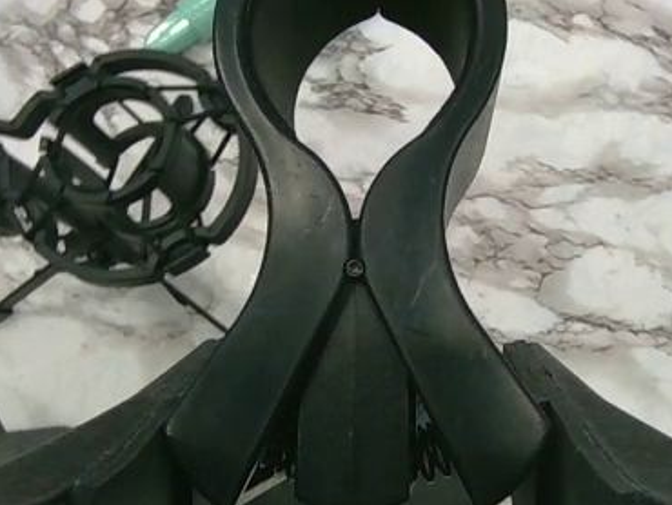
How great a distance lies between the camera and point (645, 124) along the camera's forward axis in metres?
0.437

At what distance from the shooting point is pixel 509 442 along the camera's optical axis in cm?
9.3

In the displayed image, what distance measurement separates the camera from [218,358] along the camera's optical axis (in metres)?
0.101

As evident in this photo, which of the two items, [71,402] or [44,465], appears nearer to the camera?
[44,465]

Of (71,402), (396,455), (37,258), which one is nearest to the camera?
(396,455)

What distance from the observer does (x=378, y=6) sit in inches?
5.36

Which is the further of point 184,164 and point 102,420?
point 184,164

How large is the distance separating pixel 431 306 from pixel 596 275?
0.351m

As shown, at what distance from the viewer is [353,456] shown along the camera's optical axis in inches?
3.83

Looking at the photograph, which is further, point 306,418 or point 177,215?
point 177,215

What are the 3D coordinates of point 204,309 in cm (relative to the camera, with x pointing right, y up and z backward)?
(-8.2, -3.6, -46.1)

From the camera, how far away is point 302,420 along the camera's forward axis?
0.100 m

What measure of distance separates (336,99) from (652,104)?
207mm

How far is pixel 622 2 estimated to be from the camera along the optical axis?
1.522ft

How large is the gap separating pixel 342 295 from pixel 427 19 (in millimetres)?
59

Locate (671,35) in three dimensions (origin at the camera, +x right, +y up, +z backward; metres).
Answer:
(0.221, 0.143, -0.451)

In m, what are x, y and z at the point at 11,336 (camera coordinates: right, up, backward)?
(-0.210, -0.055, -0.484)

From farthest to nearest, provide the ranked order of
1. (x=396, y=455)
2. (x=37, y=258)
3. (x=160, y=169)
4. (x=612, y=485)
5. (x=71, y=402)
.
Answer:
(x=37, y=258) > (x=71, y=402) > (x=160, y=169) > (x=396, y=455) > (x=612, y=485)

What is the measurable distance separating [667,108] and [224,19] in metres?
0.400

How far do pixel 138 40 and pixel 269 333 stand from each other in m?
0.479

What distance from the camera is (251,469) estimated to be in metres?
0.098

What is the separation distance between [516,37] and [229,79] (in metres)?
0.406

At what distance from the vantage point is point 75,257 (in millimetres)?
280
